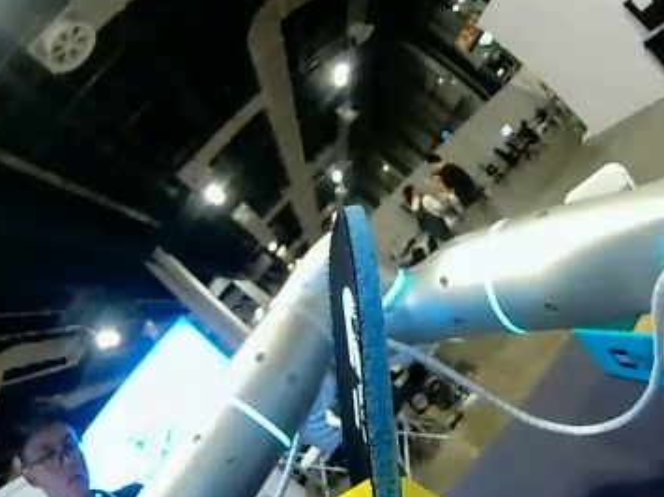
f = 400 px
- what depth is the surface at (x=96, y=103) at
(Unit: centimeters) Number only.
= 411.7
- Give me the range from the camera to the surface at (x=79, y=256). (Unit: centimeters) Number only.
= 526.1
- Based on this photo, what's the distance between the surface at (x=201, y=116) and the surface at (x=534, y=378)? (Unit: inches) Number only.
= 216.9
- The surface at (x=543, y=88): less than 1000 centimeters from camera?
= yes
